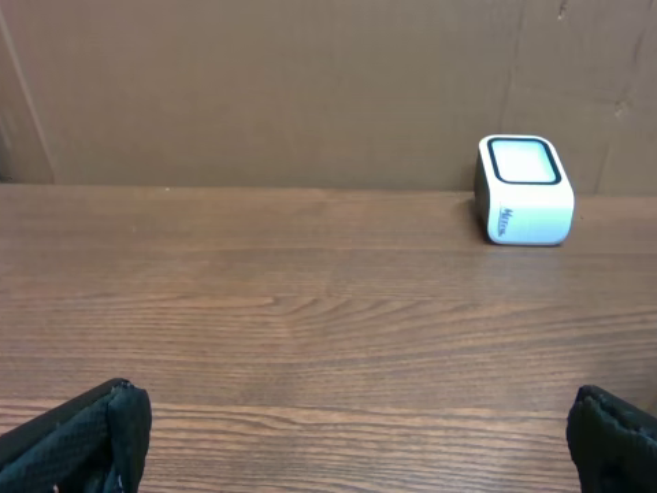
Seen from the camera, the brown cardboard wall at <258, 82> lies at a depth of 59.5 cm.
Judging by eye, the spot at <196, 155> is 66.0 cm from the camera.
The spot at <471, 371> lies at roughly 32.6 cm from the camera.
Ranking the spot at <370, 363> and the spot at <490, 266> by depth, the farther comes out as the spot at <490, 266>.
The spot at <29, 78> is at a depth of 64.1 cm.
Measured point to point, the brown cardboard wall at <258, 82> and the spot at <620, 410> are 59.2 cm apart.
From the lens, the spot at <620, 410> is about 7.7 cm away.
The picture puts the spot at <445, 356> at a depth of 34.1 cm.
